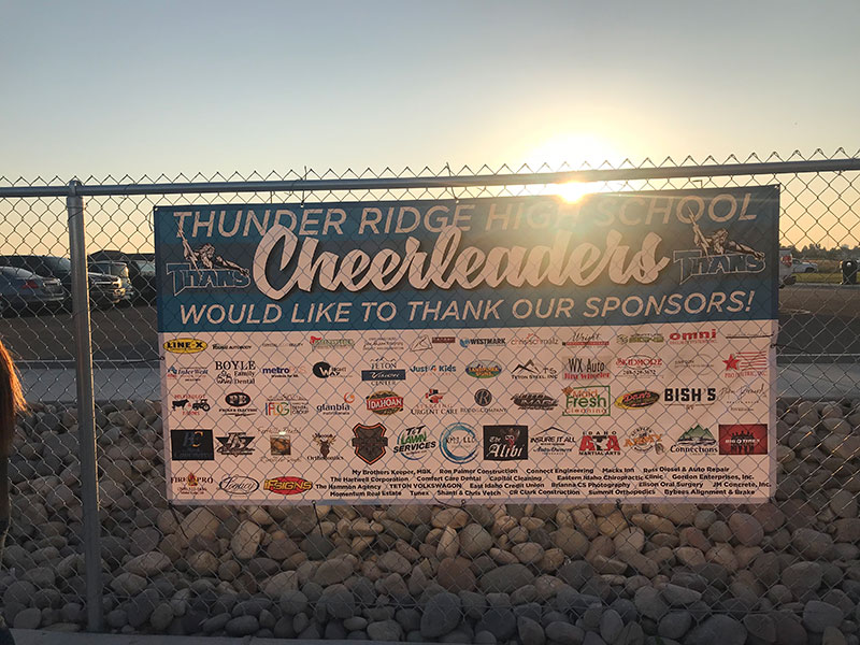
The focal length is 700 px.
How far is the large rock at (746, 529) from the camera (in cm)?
464.1
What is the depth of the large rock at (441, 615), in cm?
370.7
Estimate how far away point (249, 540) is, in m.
4.605
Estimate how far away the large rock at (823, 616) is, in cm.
369.1
